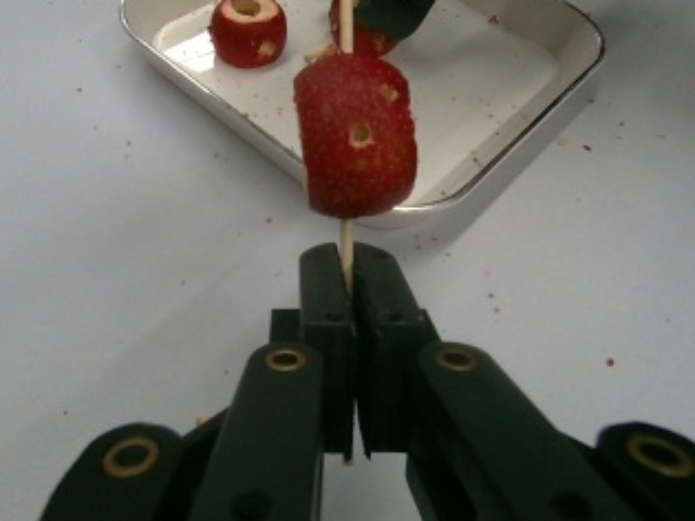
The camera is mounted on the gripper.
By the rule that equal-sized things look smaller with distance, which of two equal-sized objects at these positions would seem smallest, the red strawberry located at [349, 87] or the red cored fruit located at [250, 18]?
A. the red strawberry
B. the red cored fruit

B

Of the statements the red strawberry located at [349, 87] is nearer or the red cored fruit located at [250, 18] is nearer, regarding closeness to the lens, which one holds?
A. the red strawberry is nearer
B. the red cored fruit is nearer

A

